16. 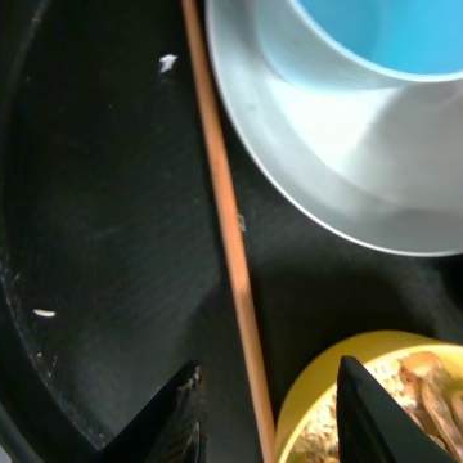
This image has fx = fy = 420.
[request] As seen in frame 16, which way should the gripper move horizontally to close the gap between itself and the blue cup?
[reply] Right
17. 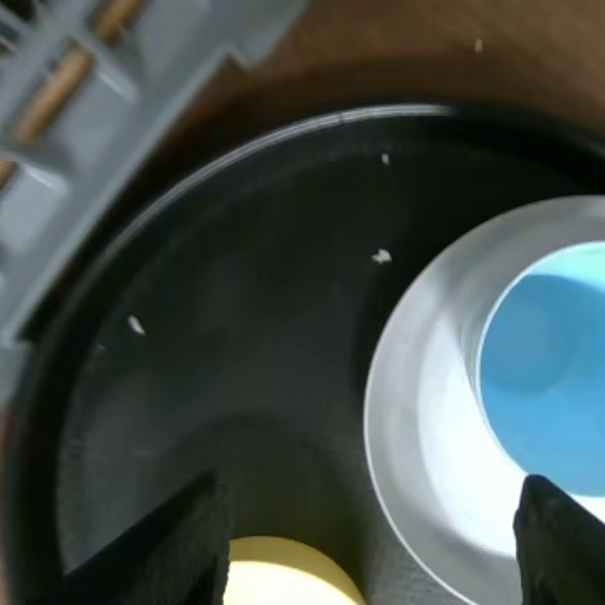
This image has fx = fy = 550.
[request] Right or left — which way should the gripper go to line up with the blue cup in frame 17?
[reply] Right
